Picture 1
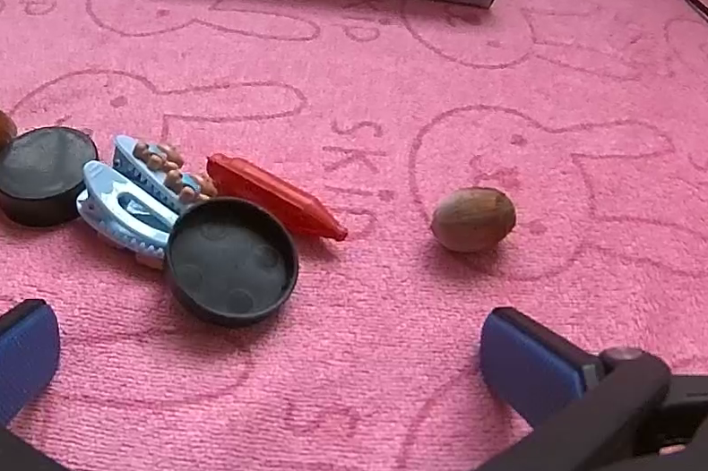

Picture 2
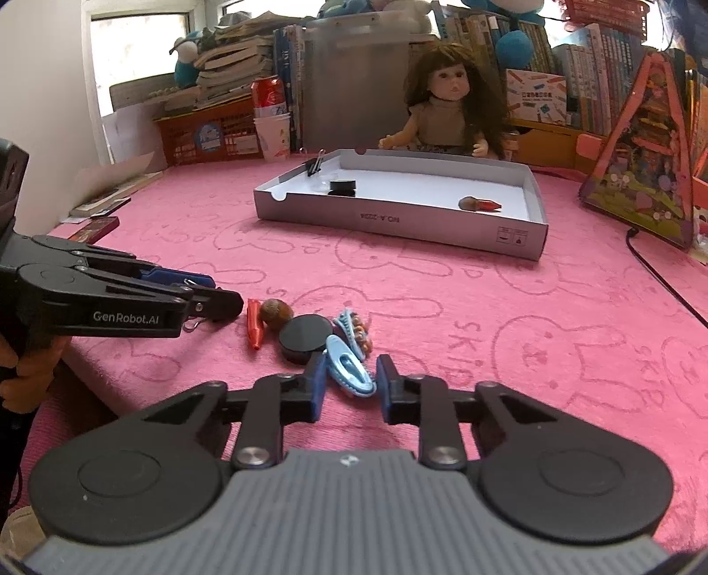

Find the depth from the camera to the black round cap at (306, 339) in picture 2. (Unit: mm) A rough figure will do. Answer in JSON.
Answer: {"estimate_mm": 189}
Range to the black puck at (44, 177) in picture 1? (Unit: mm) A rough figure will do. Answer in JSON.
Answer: {"estimate_mm": 186}
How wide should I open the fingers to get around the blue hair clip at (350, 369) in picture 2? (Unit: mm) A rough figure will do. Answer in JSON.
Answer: {"estimate_mm": 16}
